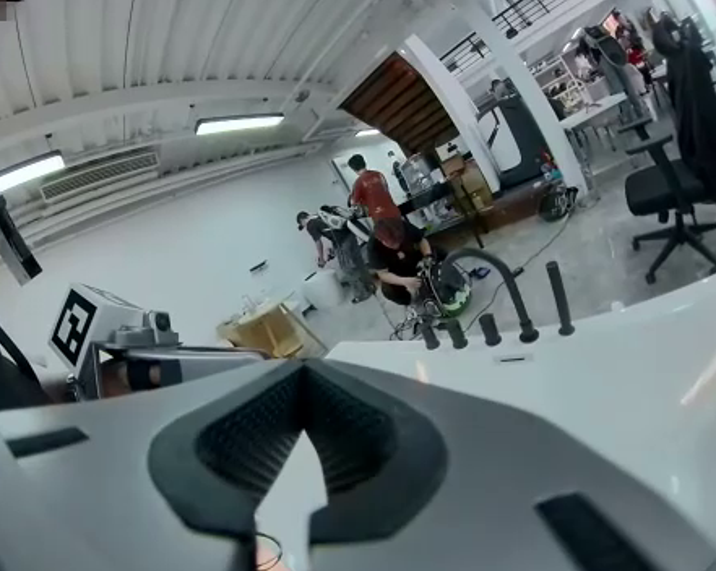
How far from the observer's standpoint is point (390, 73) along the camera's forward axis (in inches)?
105.47

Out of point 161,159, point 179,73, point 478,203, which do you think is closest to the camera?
point 179,73

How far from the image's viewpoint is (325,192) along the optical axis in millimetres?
4223

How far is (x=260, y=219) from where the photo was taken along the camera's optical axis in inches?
128.66

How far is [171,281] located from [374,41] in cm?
372.0

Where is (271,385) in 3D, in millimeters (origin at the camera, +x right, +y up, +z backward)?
(-31, -39, -88)

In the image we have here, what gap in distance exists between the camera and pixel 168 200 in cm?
232.2

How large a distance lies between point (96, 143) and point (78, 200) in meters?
0.575

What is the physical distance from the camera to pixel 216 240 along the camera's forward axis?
109.76 inches

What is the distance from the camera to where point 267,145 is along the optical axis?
10.154 ft

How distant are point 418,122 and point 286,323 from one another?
372.8 centimetres

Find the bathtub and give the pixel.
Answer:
[694, 365]

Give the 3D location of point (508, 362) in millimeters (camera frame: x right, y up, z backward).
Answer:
(389, -205, -621)

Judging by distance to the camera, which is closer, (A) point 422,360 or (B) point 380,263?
(A) point 422,360

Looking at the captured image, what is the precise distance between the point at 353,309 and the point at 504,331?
6.008ft

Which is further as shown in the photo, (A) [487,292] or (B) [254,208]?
(B) [254,208]

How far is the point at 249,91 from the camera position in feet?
5.531

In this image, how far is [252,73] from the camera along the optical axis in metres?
1.668
